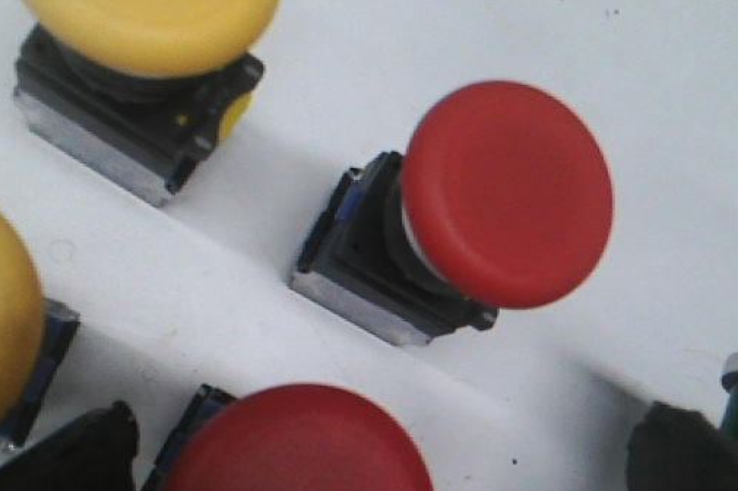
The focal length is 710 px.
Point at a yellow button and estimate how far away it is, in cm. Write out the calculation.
Pixel: (135, 24)
Endpoints: (44, 25), (266, 25)
Size in pixels = 266 - 44 = 222 px
Real size ≈ 3.0 cm
Distance from the camera = focal length × real size / size in pixels = 710 × 3.0 / 222 = 9.6 cm
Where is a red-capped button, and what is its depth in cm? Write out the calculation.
Pixel: (504, 171)
Endpoints: (507, 82), (507, 306)
Size in pixels = 306 - 82 = 224 px
Real size ≈ 3.8 cm
Distance from the camera = focal length × real size / size in pixels = 710 × 3.8 / 224 = 12.0 cm
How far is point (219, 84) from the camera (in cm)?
14.0
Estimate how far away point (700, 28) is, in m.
0.24
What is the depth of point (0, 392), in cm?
8.8
